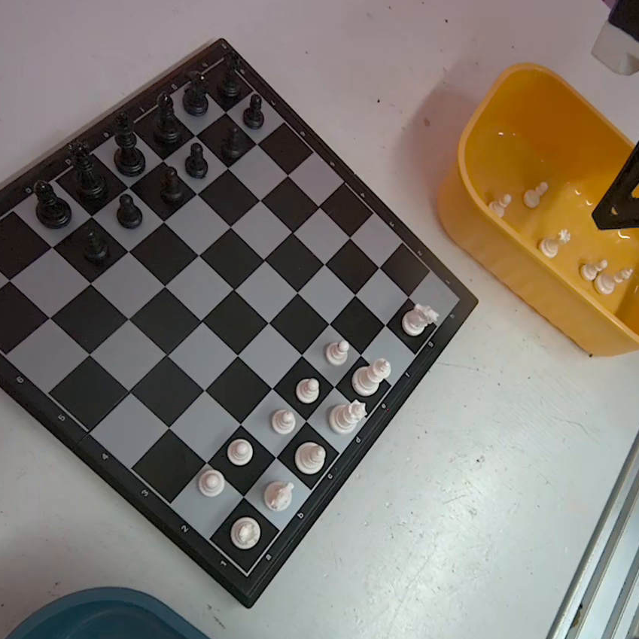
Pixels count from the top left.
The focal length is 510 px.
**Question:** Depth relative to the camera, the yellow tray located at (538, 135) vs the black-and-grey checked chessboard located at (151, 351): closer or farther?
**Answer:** farther

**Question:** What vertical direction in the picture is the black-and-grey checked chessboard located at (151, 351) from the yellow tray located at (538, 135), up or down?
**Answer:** down

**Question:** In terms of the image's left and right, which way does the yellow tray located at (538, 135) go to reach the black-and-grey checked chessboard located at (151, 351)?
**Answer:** left

